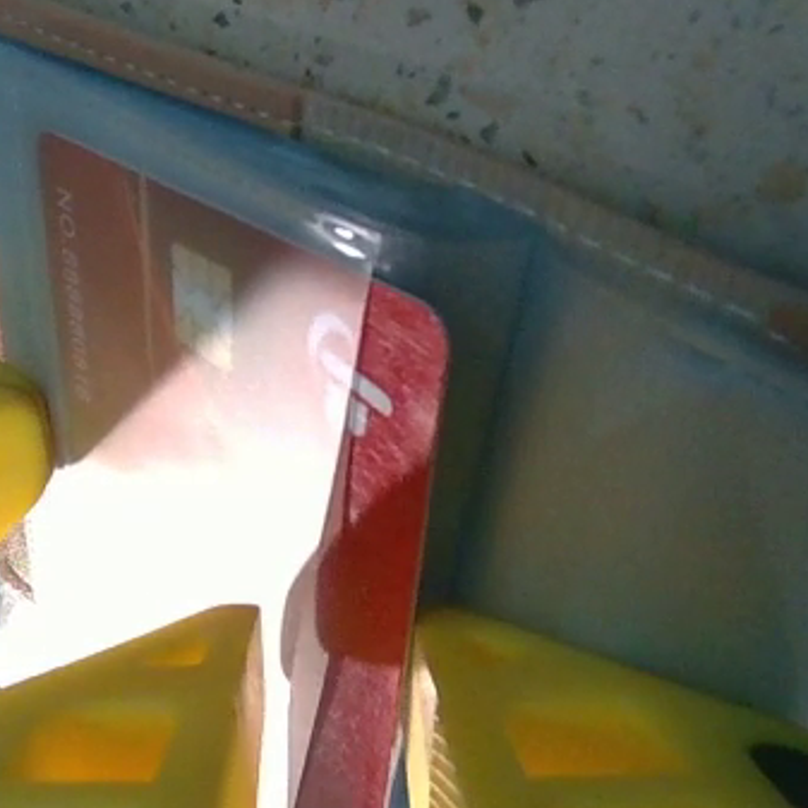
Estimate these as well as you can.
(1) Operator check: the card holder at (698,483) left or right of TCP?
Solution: Right for the card holder at (698,483).
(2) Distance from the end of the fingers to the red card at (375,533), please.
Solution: About 0.014 metres from the red card at (375,533).
